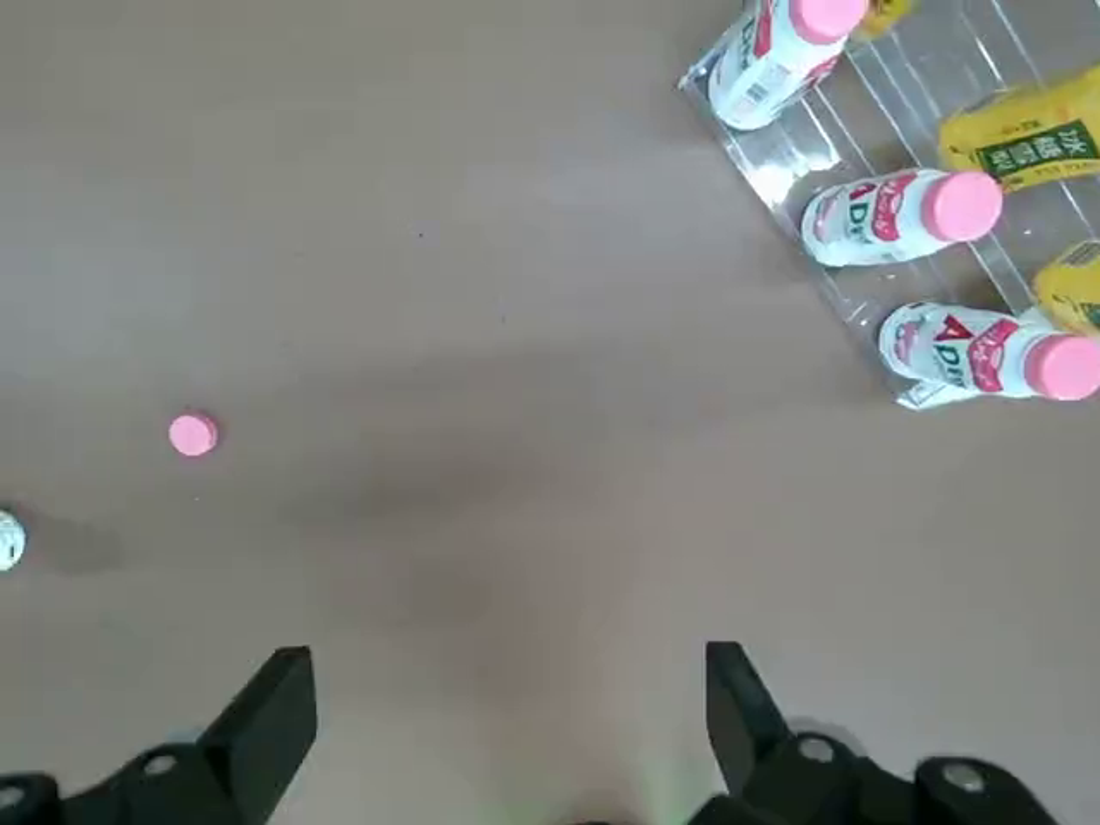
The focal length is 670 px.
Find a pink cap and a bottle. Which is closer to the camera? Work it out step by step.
Pink cap: pixel (959, 210), depth ~ 38.0 cm
Bottle: pixel (975, 351), depth ~ 45.6 cm
Depths: 38.0 < 45.6
Closer to the camera: pink cap
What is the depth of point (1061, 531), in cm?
62.5
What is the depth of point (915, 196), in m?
0.402
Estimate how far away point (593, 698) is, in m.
0.678
